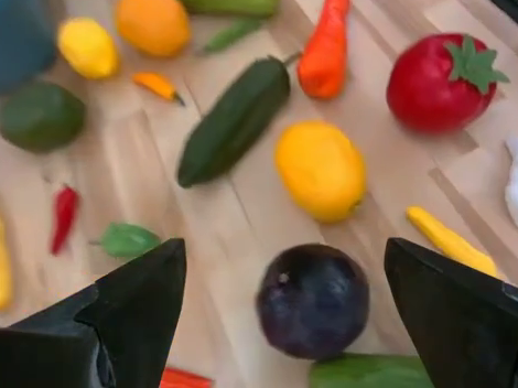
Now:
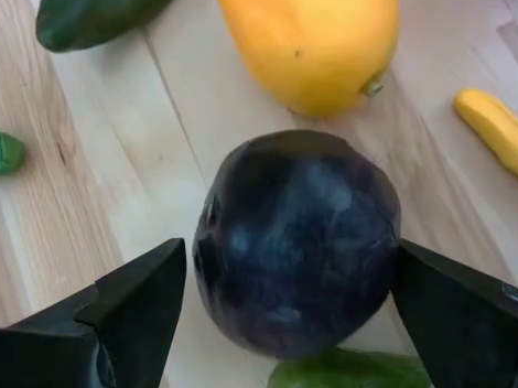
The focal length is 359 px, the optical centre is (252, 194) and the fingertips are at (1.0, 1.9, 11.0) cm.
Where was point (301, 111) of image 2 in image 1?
[320, 220]
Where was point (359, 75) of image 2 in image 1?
[348, 203]
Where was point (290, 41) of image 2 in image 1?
[313, 189]
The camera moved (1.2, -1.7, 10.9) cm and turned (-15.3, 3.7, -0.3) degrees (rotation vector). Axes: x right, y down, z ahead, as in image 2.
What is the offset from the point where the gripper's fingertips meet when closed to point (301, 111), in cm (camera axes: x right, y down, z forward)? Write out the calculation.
In image 1: (320, 220)
Lens distortion: small
Corrected for the turn = (320, 220) rotated by (15.3, -3.7, 0.3) degrees = (297, 124)
Parallax in y = 124 − 111 = 13 px
Pixels from centre = 124 − 194 = -70 px
Depth = (focal length × move down − pixels from centre × move ahead) ÷ parallax = (359 × (-1.7) − (-70) × 10.9) ÷ 13 = (-610.3 − (-763)) ÷ 13 = 152.7 ÷ 13 = 11.7 cm
Right of the camera = (x − centre x) × depth ÷ focal length = (301 − 252) × 11.7 ÷ 359 = 1.6 cm
Down from the camera = (y − centre y) × depth ÷ focal length = (111 − 194) × 11.7 ÷ 359 = -2.7 cm
Offset = (right, down, depth) − fingertips = (1.6, -2.7, 11.7) − (1.0, 1.9, 11.0) = (0.6, -4.6, 0.7) cm
Is that point where the fingertips would close? no
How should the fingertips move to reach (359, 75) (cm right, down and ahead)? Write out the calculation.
In image 1: (348, 203)
Lens distortion: small
Corrected for the turn = (348, 203) rotated by (15.3, -3.7, 0.3) degrees = (326, 106)
Parallax in x = 326 − 359 = -33 px
Pixels from centre = 326 − 252 = 74 px
Depth = (focal length × move right − pixels from centre × move ahead) ÷ parallax = (359 × 1.2 − 74 × 10.9) ÷ (-33) = (430.8 − 806.6) ÷ (-33) = -375.8 ÷ (-33) = 11.4 cm
Right of the camera = (x − centre x) × depth ÷ focal length = (359 − 252) × 11.4 ÷ 359 = 3.4 cm
Down from the camera = (y − centre y) × depth ÷ focal length = (75 − 194) × 11.4 ÷ 359 = -3.8 cm
Offset = (right, down, depth) − fingertips = (3.4, -3.8, 11.4) − (1.0, 1.9, 11.0) = (2.4, -5.7, 0.4) cm
Is that point where the fingertips would close? no
